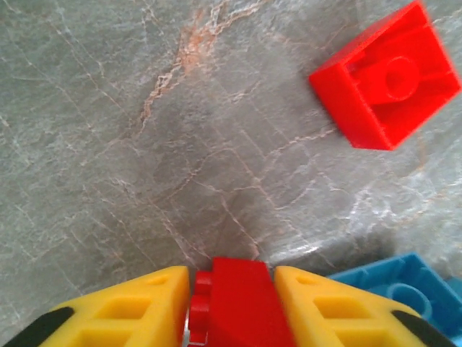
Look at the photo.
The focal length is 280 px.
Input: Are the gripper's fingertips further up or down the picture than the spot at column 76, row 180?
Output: Down.
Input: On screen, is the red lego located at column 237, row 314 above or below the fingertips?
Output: Below.
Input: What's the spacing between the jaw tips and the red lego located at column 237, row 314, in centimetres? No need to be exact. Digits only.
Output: 2
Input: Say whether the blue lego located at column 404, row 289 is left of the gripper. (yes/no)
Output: No.
